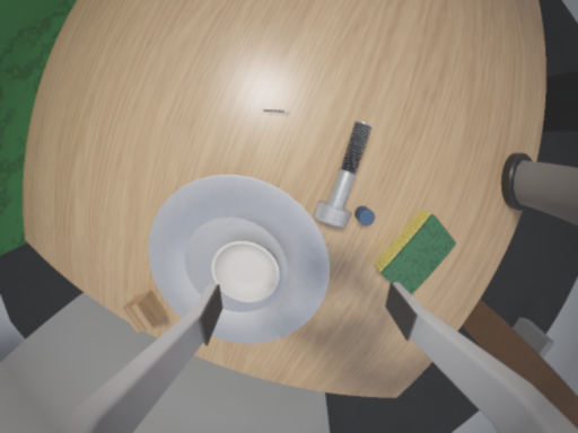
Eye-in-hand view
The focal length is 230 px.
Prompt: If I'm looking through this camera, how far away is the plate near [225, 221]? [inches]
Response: 10.1 in

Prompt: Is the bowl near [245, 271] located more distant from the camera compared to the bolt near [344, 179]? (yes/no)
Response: yes

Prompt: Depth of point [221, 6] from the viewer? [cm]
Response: 19.5 cm

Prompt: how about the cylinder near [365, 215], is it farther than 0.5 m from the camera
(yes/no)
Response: no

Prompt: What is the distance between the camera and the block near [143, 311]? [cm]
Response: 25.3 cm

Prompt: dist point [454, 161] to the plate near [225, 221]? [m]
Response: 0.293 m

